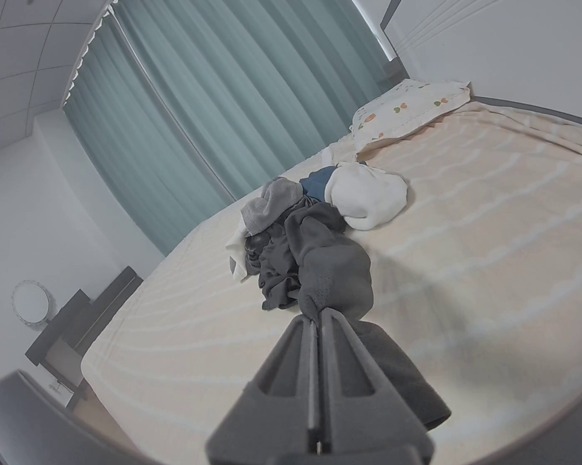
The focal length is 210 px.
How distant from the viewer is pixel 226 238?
3.059 ft

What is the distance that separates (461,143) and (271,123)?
145.0 cm

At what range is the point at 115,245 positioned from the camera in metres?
2.326

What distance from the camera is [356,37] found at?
104.9cm

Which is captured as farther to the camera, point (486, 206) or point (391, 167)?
point (391, 167)

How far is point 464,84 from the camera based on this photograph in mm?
411

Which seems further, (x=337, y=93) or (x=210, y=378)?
(x=337, y=93)

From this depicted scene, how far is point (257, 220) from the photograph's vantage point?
468mm

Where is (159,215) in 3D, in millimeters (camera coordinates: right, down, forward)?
(-1599, -174, 2420)

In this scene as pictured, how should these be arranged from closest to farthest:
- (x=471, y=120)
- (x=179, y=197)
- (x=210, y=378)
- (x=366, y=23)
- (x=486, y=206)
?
(x=486, y=206) → (x=210, y=378) → (x=471, y=120) → (x=366, y=23) → (x=179, y=197)

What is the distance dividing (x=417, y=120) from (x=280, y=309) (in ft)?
2.075

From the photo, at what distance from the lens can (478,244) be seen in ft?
0.658

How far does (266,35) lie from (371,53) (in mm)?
763

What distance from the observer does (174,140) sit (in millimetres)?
1802

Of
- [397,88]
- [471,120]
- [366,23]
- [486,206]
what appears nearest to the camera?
[486,206]

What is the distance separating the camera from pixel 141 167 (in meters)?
2.075

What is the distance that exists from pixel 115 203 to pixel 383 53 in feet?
11.068

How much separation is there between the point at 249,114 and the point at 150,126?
1.090 metres

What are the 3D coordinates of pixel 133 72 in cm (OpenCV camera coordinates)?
(-156.2, -144.5, 145.9)

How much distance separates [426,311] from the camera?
19.5 cm

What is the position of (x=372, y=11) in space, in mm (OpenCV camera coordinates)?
(426, -1195, 749)

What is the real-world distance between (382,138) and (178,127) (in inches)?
73.27

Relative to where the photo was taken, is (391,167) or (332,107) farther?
(332,107)
